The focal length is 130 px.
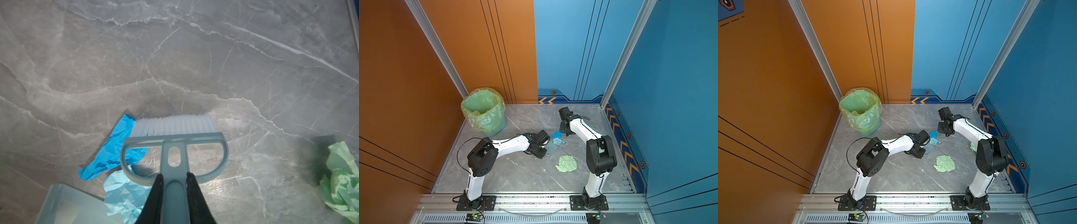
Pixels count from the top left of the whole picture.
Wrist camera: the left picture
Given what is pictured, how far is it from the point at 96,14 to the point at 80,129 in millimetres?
149

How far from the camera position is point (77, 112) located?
0.569ft

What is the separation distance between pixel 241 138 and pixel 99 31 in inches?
9.66

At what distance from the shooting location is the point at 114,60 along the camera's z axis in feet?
0.574

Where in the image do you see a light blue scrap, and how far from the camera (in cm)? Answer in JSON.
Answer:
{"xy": [124, 199], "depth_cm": 16.8}

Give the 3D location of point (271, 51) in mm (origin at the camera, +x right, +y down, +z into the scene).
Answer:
(141, -79, 184)

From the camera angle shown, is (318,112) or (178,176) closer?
(178,176)

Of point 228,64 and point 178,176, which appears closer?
point 178,176

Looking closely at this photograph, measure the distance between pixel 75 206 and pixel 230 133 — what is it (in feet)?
0.776

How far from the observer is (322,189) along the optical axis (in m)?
0.173

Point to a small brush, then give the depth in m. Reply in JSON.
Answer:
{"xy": [175, 136], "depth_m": 0.119}

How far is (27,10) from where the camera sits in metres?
0.170

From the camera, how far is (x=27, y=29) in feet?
0.558

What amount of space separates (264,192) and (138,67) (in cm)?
24.9

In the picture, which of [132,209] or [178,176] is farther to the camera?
[132,209]

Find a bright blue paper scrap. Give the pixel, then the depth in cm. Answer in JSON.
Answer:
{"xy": [114, 151], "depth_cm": 17.3}

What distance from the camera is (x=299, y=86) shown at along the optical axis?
0.611 feet

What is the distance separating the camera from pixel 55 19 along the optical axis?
0.563ft

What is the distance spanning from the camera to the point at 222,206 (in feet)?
0.598

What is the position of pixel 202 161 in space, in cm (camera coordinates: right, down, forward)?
(4.0, 7.1, 18.1)
